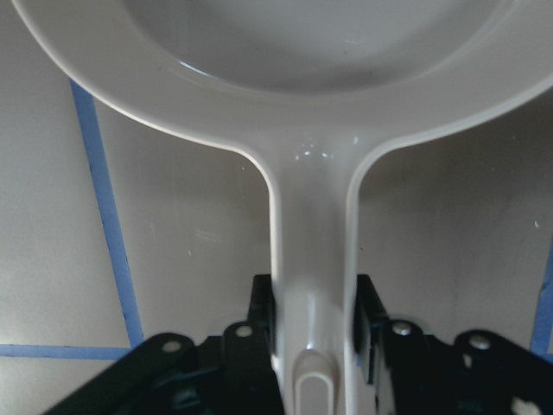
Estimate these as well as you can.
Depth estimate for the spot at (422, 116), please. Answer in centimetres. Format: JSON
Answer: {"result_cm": 14.3}
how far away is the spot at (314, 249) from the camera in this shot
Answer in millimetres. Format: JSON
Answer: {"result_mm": 146}
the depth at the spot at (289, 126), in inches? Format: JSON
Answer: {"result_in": 5.8}
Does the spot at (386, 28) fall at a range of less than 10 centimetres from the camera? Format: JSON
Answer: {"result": false}
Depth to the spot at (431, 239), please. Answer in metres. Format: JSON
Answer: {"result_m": 0.211}
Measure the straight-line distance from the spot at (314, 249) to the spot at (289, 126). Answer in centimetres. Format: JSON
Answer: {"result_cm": 4.5}
